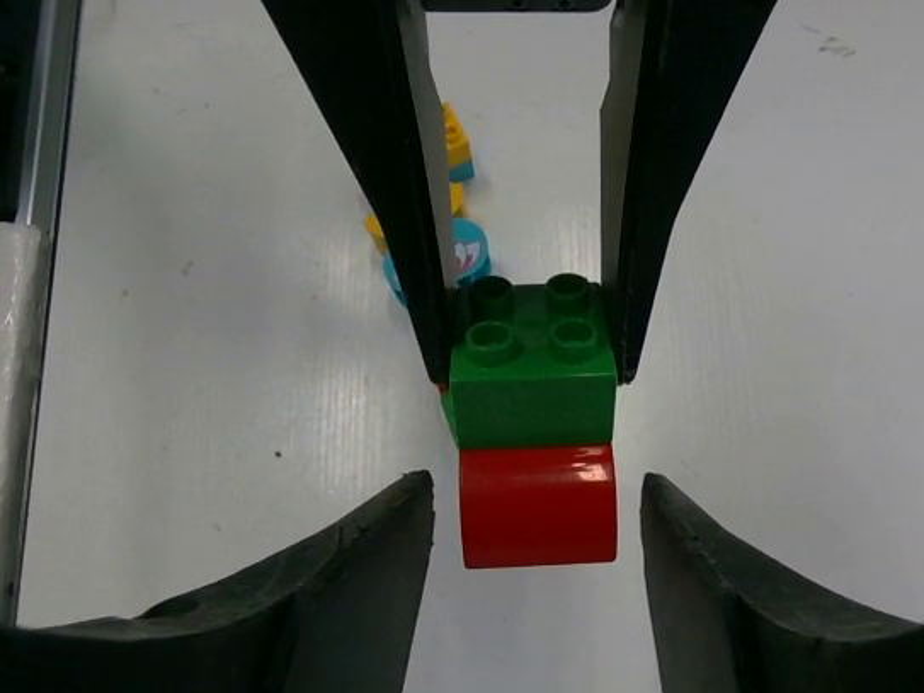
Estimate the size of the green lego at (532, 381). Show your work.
Real size ≈ 3.4 cm
Edges: (530, 285), (535, 447)
Apparent size = sqrt((535 - 530)^2 + (447 - 285)^2) = 162 px
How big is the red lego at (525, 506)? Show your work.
Real size ≈ 3.0 cm
Edges: (462, 509), (615, 503)
Apparent size = sqrt((615 - 462)^2 + (509 - 503)^2) = 153 px
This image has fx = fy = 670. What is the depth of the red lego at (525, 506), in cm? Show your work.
Distance = focal length * real size / apparent size = 670 * 3.0 / 153 = 13.1 cm
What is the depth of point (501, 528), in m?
0.132
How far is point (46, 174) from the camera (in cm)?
43.0
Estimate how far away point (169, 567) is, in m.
0.379
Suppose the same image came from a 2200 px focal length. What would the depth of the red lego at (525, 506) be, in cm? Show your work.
Distance = focal length * real size / apparent size = 2200 * 3.0 / 153 = 43.1 cm
